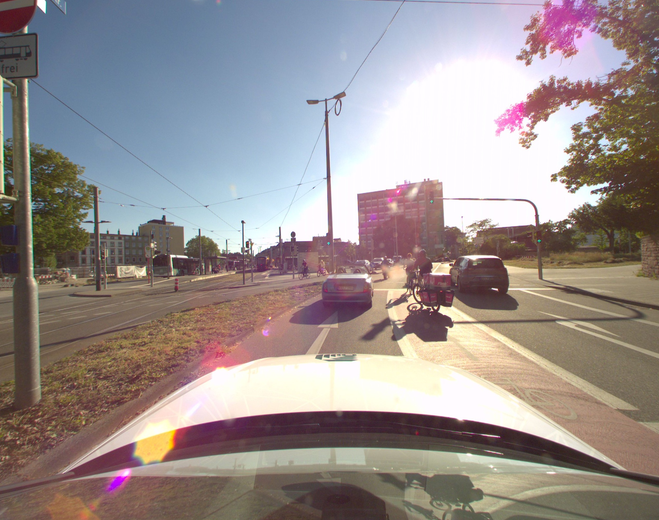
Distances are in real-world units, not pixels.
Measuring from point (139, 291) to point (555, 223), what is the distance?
337ft

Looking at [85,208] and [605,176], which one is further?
[85,208]

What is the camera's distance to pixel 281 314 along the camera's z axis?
7098 millimetres

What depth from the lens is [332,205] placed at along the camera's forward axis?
16.6m

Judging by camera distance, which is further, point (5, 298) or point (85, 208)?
point (85, 208)

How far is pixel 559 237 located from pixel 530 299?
90264 millimetres

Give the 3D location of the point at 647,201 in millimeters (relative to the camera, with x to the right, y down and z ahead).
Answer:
(14617, -2640, 11390)

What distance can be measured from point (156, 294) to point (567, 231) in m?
98.6

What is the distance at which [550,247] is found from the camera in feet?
227

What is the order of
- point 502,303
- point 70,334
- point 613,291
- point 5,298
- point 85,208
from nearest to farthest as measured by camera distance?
point 70,334
point 502,303
point 613,291
point 5,298
point 85,208

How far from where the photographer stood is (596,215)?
46.2 feet

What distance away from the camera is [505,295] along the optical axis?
10.0m

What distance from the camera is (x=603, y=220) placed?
45.8 ft

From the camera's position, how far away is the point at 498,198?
16401 millimetres

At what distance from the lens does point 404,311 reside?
24.1 ft

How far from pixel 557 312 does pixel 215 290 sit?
54.1 feet

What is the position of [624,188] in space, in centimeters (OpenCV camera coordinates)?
(1397, -335, 1175)

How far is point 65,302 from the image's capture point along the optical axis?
41.8 ft

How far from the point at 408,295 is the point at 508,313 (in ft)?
12.8

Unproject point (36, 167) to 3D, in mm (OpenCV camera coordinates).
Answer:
(-3074, -961, 2674)

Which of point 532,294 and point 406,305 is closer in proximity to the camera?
point 406,305

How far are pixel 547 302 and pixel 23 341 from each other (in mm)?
14401

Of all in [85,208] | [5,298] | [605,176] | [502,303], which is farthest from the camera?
[85,208]
